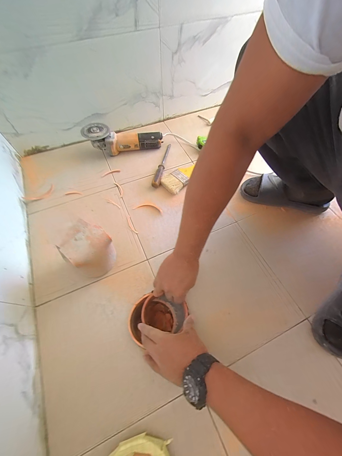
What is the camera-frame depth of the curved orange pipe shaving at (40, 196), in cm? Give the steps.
Opposite edges: (23, 199), (53, 186)
True size across the line of sight ≈ 10.9 cm
Apparent size = √((53 - 23)² + (199 - 186)²) = 33 px
Focal length ≈ 180 px
Distance from the camera = focal length · true size / apparent size = 180 · 10.9 / 33 = 59.5 cm
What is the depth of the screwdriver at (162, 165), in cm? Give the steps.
Opposite edges: (170, 144), (154, 187)
True size across the line of sight ≈ 17.1 cm
Apparent size = √((170 - 154)² + (187 - 144)²) = 46 px
Distance from the camera = focal length · true size / apparent size = 180 · 17.1 / 46 = 66.9 cm
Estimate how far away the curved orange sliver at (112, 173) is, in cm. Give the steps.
Opposite edges: (102, 175), (120, 170)
True size across the line of sight ≈ 6.8 cm
Apparent size = √((120 - 102)² + (175 - 170)²) = 19 px
Distance from the camera = focal length · true size / apparent size = 180 · 6.8 / 19 = 64.4 cm
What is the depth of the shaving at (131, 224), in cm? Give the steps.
Opposite edges: (127, 216), (136, 234)
True size across the line of sight ≈ 6.2 cm
Apparent size = √((136 - 127)² + (234 - 216)²) = 20 px
Distance from the camera = focal length · true size / apparent size = 180 · 6.2 / 20 = 55.8 cm
